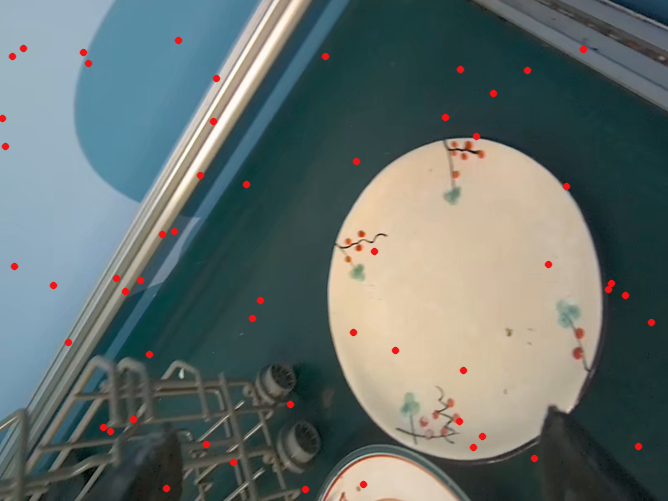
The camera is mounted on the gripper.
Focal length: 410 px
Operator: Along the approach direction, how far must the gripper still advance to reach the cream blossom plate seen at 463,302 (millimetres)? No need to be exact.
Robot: about 157 millimeters
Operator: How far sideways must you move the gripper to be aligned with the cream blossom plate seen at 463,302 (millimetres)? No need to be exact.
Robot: right: 80 millimeters
